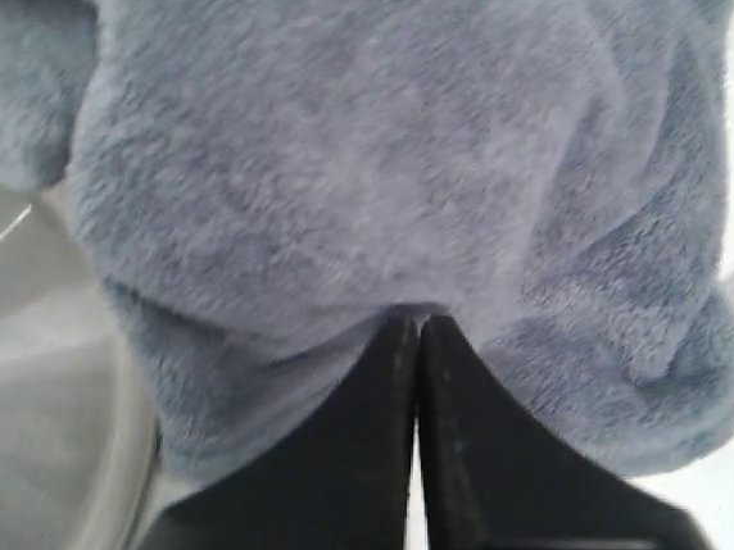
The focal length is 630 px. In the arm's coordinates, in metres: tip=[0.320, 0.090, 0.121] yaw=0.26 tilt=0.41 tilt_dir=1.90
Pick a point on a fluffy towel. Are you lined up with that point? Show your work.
Fluffy towel: pixel (329, 131)
Spot straight below the gripper: (417, 319)
Gap right in the image ≈ -0.021 m
Gap up in the image ≈ 0.055 m
Image right, in the arm's axes = (cos(yaw), sin(yaw)) = (cos(0.26), sin(0.26)) = (0.966, 0.257)
Image up, in the arm's axes = (-sin(yaw), cos(yaw)) = (-0.257, 0.966)
Move = gap right * image right + gap up * image up = -0.021 * (0.966, 0.257) + 0.055 * (-0.257, 0.966) = (-0.034, 0.048) m
Goal = tip + move = (0.320, 0.090) + (-0.034, 0.048) = (0.286, 0.138) m
Length of the move = sqrt((-0.034)^2 + 0.048^2) = 0.059 m
Lined up (within 0.02 m)? 0.059 >= 0.02, so no
